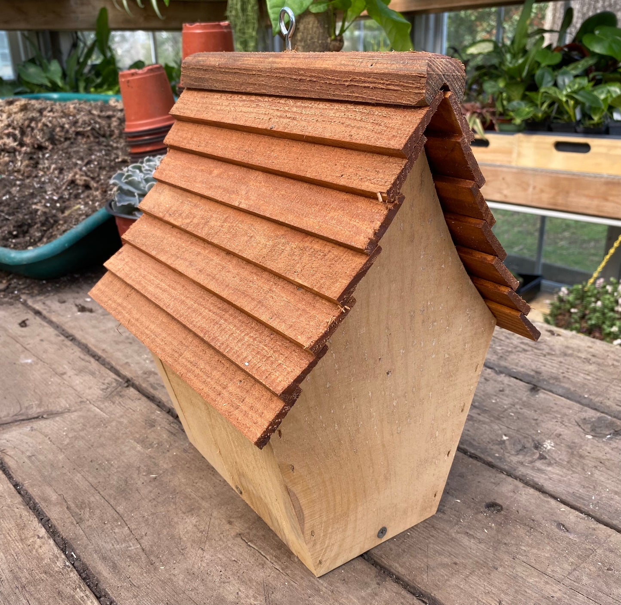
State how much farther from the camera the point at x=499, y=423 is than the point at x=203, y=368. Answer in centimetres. 18.3cm
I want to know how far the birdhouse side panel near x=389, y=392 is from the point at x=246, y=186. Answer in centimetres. 14.2cm
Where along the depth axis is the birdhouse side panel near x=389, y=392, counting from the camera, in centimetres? 54.1cm
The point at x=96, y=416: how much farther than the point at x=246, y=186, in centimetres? 18.2cm
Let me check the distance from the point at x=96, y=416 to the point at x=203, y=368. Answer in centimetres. 23.5cm
